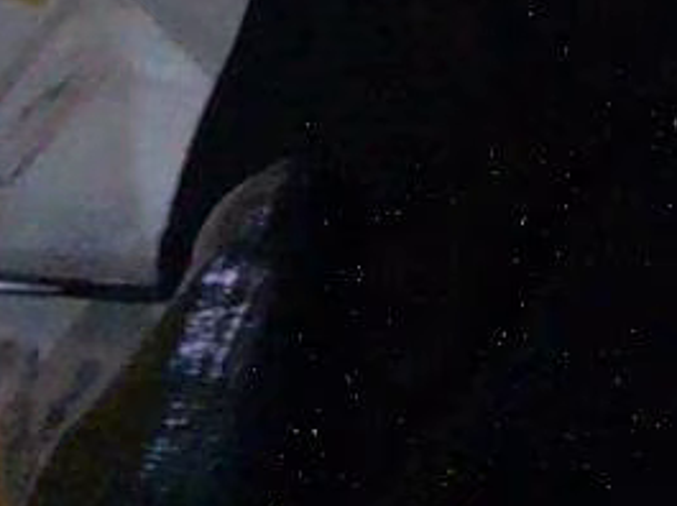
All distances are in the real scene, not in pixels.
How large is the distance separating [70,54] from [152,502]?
3.138ft

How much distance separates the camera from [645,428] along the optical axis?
0.058 meters

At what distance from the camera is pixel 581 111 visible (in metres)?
0.066

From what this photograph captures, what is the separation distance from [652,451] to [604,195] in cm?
1.5

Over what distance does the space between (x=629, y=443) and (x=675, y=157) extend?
0.017m

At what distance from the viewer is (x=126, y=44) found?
98.1cm

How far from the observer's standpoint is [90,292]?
0.898 m

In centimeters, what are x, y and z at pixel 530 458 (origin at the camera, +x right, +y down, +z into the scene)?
(1.1, 1.1, 5.8)

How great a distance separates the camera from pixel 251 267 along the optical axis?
7.2cm

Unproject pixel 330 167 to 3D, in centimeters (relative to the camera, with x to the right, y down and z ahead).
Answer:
(0.0, -0.7, 8.4)

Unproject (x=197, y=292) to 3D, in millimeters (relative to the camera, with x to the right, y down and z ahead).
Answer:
(-9, 3, 72)

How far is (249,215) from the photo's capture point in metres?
0.078

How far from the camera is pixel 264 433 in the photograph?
0.064m

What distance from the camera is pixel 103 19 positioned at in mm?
986

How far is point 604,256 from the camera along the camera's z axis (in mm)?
61

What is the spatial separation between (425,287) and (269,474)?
0.020 metres

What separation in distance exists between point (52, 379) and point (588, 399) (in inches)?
33.43
